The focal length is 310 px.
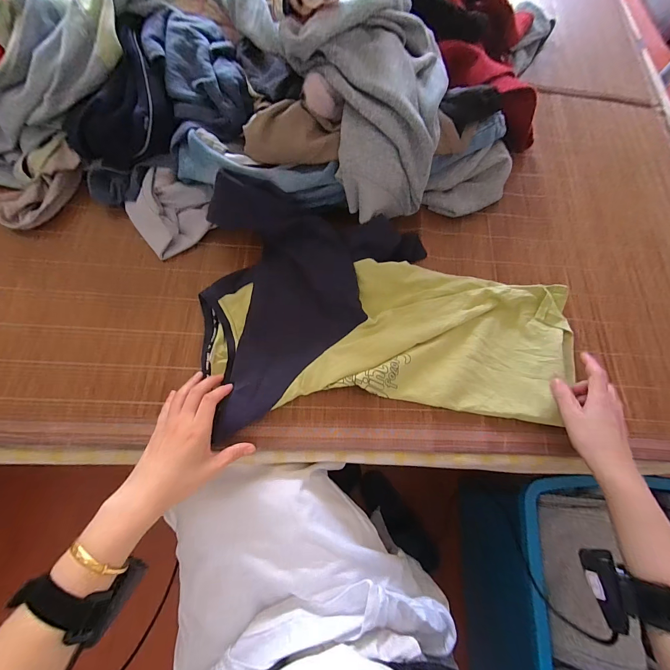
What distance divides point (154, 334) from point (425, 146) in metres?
0.46

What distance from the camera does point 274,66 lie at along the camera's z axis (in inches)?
16.41

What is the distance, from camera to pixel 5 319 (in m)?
0.42

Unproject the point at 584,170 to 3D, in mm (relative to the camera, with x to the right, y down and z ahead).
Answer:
(472, -311, 578)

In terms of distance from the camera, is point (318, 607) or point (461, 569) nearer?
point (318, 607)

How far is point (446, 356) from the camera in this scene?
0.44 meters

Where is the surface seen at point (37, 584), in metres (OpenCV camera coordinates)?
(-0.258, 0.217, 0.266)

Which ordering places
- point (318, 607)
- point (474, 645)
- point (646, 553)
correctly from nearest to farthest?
point (646, 553)
point (318, 607)
point (474, 645)

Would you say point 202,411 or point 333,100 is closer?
point 202,411

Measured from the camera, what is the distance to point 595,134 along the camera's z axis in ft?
1.98

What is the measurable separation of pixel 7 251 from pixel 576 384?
0.86m

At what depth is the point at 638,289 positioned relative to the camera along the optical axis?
51.9 cm

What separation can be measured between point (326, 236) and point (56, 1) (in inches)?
20.03

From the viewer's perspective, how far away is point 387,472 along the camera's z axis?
873 mm

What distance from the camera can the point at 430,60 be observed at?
437 millimetres

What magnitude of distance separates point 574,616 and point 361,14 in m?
0.91

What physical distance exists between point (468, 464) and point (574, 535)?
243mm

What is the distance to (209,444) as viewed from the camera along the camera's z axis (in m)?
0.35

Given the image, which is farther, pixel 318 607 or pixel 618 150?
pixel 618 150

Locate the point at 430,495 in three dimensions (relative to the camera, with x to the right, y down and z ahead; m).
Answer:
(0.261, 0.443, 0.841)

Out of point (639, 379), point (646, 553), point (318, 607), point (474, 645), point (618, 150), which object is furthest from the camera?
point (474, 645)

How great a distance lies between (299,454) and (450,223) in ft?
1.47

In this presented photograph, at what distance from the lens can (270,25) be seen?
42.7cm
